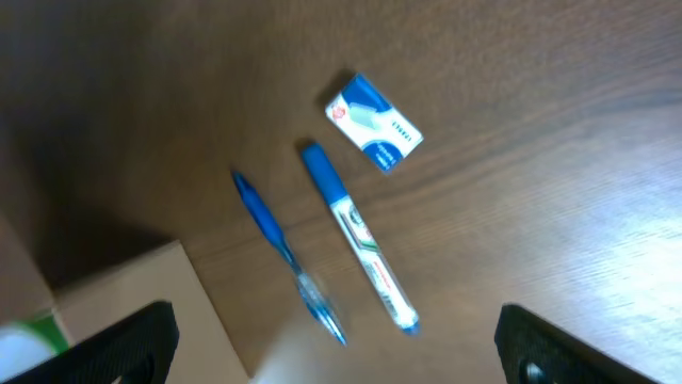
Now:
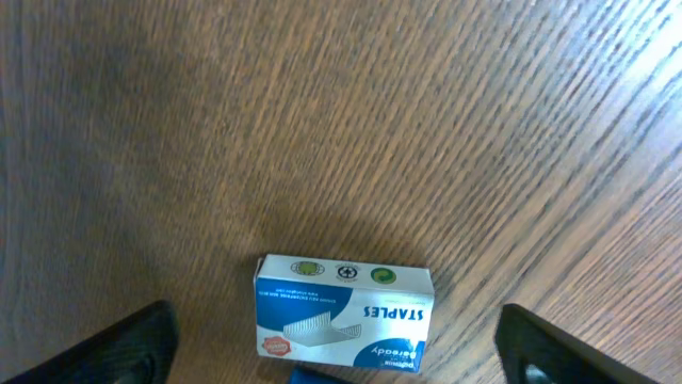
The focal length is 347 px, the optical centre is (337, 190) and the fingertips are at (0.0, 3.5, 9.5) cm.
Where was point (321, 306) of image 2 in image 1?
[375, 103]
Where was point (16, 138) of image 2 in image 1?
out of view
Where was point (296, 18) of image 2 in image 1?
out of view
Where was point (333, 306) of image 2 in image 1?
[380, 107]
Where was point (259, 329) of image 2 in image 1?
[339, 96]
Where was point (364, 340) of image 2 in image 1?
[379, 136]
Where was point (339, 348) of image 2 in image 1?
[365, 132]
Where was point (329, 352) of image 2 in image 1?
[358, 131]
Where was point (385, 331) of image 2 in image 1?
[391, 137]
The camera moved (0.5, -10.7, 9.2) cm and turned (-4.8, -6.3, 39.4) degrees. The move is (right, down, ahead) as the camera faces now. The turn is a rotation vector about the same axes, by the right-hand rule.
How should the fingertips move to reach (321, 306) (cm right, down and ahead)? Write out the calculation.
In image 1: (375, 103)
Lens distortion: small
Corrected for the turn = (375, 103) rotated by (4.8, 6.3, -39.4) degrees = (336, 55)
Disparity in y = 55 - 306 = -251 px
Pixels from centre = 55 - 190 = -135 px
Depth = (focal length * move down - pixels from centre * move ahead) / disparity = (347 * (-10.7) - (-135) * 9.2) / (-251) = (-3712.9 - (-1242)) / (-251) = -2470.9 / (-251) = 9.8 cm
Right of the camera = (x - centre x) * depth / focal length = (321 - 337) * 9.8 / 347 = -0.5 cm
Down from the camera = (y - centre y) * depth / focal length = (306 - 190) * 9.8 / 347 = 3.3 cm
From the fingertips = (right, down, depth) - fingertips = (-0.5, 3.3, 9.8) - (0.0, 3.5, 9.5) = (-0.5, -0.2, 0.3) cm
Between the fingers? yes
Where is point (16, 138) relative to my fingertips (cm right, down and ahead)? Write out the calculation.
In image 1: out of view, so can't triangulate
Estimated depth ≈ 10.5 cm
Right of the camera ≈ -9.9 cm
Down from the camera ≈ -1.6 cm
From the fingertips = (right, down, depth) - fingertips = (-9.9, -1.6, 10.5) - (0.0, 3.5, 9.5) = (-9.9, -5.1, 1.0) cm
Between the fingers? no
